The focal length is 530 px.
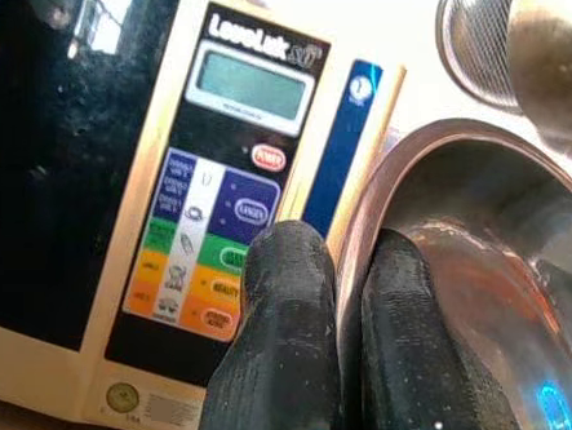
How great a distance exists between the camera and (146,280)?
0.307 meters

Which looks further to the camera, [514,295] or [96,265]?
[96,265]

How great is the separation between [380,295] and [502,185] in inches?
4.79

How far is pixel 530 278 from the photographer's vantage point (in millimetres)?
200

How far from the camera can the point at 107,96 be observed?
0.300m

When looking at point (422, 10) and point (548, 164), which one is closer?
point (548, 164)

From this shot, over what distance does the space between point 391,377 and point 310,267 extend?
0.084 ft

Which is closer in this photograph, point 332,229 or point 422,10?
point 332,229

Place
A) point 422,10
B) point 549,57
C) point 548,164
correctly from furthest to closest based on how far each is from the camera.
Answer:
point 422,10 > point 549,57 > point 548,164

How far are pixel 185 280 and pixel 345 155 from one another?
0.121 m

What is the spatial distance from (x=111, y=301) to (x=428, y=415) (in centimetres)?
28.0

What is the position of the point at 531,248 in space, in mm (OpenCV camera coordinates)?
(95, 13, 198)

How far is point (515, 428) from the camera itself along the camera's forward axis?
59 millimetres

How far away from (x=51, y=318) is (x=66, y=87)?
0.136m

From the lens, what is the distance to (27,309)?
30.8 centimetres

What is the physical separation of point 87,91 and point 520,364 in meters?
0.262

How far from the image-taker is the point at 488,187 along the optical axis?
0.588 feet

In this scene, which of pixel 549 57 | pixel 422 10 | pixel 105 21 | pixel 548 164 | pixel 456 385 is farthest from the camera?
pixel 422 10

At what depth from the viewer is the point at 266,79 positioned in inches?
11.85

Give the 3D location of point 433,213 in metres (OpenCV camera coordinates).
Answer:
(0.050, 0.000, 0.176)

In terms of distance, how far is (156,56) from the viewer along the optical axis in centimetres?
29.9

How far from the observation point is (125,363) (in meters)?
0.311

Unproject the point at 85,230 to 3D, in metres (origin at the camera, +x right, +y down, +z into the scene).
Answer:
(-0.117, 0.009, 0.305)
